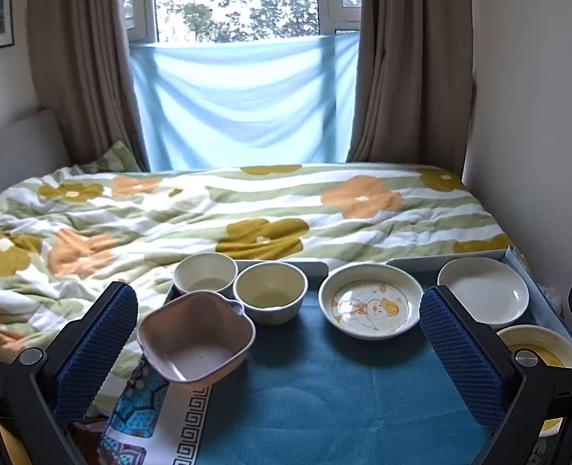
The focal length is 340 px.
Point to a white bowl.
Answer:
[205, 273]

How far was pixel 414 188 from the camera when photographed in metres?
1.230

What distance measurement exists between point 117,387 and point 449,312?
1.539 feet

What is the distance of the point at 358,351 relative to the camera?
0.472 meters

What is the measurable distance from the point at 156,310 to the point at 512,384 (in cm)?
47.5

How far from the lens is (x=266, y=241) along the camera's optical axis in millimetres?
1029

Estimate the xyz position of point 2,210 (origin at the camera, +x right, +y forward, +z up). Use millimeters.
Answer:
(-1090, 955, 45)

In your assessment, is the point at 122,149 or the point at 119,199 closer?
the point at 119,199

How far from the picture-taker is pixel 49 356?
0.071 m

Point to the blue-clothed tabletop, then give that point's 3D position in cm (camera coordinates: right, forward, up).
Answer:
[334,407], at (6.3, 39.2, -22.8)

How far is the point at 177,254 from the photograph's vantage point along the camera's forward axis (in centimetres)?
97.0

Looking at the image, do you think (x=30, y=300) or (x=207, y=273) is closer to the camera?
(x=207, y=273)

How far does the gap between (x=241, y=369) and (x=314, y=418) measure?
0.128 m

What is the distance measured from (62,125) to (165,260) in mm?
1175

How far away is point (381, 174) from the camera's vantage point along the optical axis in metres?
1.317

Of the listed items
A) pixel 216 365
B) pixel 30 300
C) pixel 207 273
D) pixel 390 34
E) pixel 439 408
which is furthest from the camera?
pixel 390 34

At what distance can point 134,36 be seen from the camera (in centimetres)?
139.3

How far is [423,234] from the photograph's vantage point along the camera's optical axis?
40.57 inches

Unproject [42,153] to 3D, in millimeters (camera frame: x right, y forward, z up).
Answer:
(-1196, 1300, 348)
